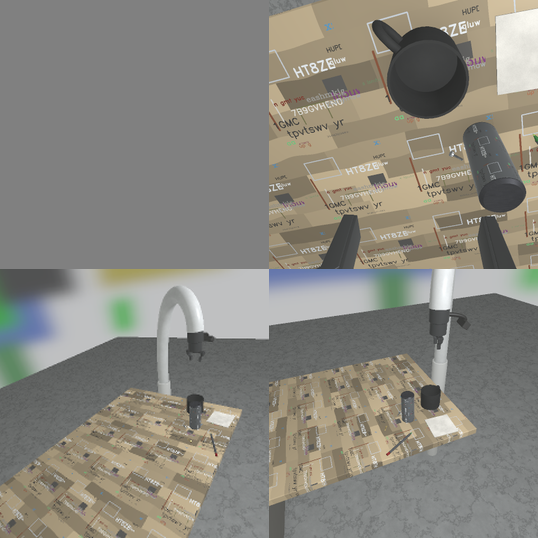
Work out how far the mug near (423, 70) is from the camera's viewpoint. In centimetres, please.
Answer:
Approximately 35.0 cm
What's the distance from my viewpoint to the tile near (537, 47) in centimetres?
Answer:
Approximately 32.7 cm
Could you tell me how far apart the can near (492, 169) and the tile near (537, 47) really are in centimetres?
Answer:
Approximately 17.0 cm
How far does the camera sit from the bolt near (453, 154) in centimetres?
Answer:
Approximately 41.3 cm
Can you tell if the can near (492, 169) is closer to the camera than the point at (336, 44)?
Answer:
Yes
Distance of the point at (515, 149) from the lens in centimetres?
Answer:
Approximately 41.3 cm
